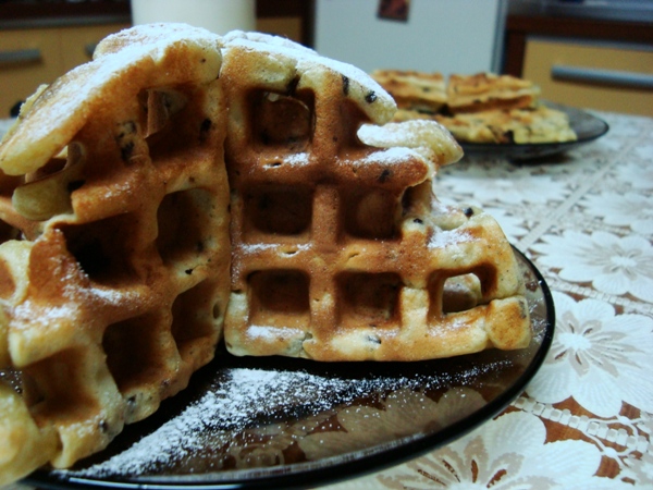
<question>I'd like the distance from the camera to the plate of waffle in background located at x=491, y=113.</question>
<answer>approximately 740 mm</answer>
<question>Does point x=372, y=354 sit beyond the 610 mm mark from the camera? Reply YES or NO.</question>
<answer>NO</answer>
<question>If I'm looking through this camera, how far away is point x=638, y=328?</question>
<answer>approximately 468 mm</answer>
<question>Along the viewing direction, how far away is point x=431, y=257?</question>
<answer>approximately 417 mm</answer>
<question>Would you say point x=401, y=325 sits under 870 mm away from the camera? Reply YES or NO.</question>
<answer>YES</answer>
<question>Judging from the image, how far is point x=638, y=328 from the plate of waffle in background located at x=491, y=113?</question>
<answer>approximately 310 mm</answer>
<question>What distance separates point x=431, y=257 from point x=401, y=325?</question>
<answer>approximately 33 mm</answer>
